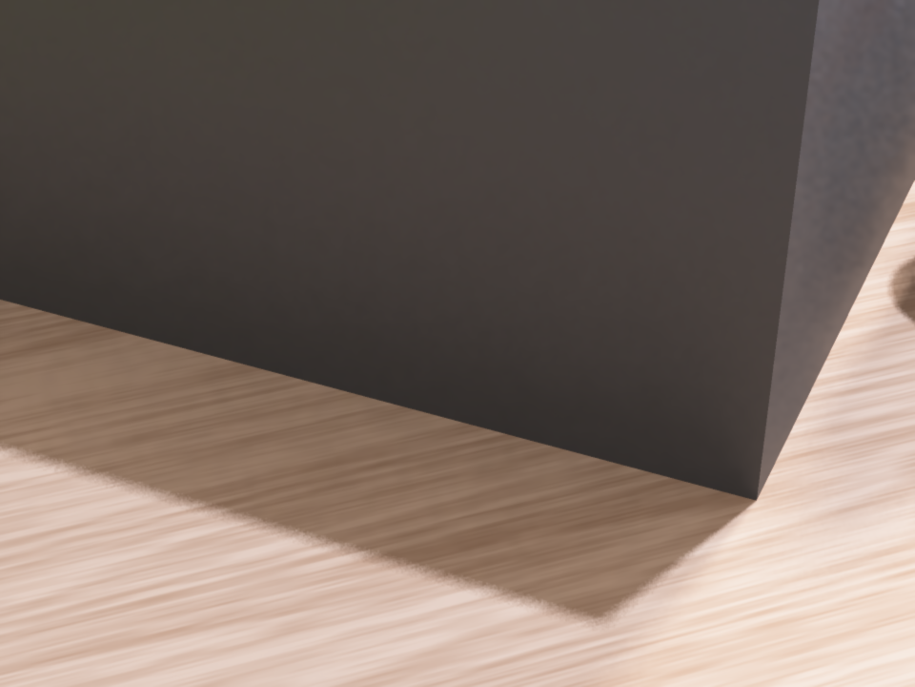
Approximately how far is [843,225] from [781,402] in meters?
0.077

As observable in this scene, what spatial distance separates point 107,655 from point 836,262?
29.6 centimetres

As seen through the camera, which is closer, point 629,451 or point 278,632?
point 278,632

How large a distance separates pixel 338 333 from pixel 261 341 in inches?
1.33

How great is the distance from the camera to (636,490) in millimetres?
738

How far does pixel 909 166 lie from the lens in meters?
0.894

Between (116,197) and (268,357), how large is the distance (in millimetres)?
80

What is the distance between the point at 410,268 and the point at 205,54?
0.101 meters

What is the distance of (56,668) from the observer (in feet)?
2.166

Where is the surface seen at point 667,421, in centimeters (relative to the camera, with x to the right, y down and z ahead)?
(7.2, 2.6, 73.2)

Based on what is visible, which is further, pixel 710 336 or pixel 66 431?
pixel 66 431

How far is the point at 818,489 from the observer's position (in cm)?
74.1

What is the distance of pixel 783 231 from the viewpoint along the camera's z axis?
26.59 inches

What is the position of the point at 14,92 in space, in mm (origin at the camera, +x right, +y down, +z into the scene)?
(-159, -90, 771)

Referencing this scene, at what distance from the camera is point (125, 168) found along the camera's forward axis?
769mm

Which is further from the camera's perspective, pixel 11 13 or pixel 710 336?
pixel 11 13

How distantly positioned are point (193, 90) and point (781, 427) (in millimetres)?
234

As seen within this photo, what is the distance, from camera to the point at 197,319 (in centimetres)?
79.4

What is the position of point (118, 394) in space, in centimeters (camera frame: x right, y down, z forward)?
(-12.3, 1.9, 77.9)

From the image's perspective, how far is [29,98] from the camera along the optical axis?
0.770 metres

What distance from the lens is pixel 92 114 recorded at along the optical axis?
2.500 ft
